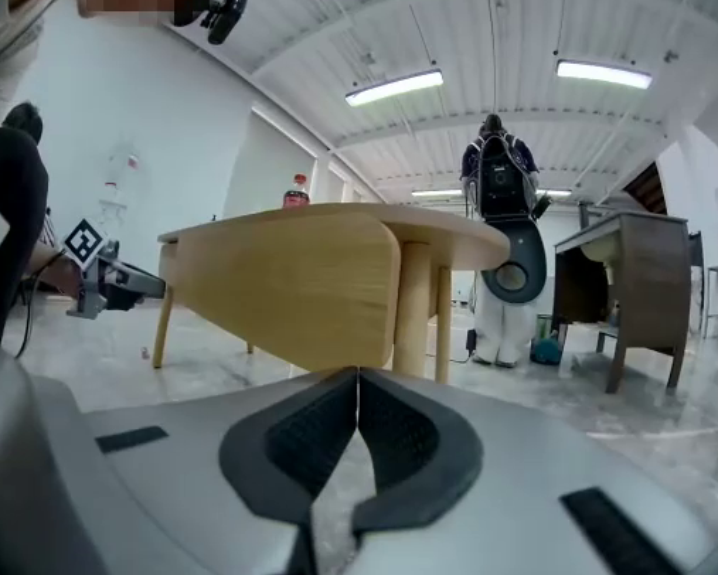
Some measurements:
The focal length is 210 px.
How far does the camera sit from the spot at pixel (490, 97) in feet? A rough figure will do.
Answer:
6 feet
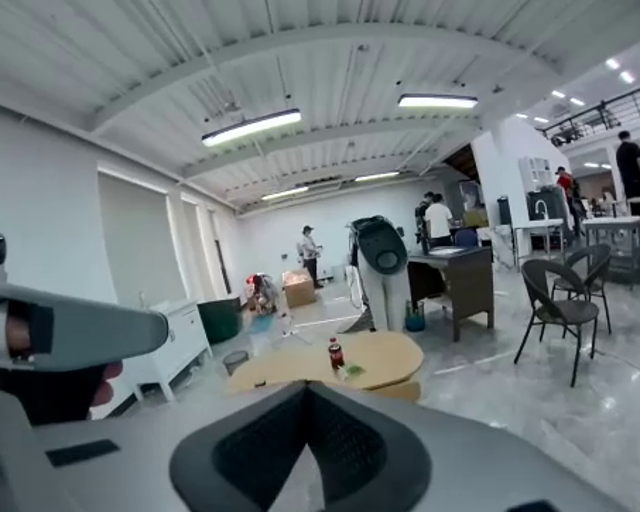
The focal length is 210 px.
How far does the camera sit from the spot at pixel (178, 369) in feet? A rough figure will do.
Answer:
6 feet
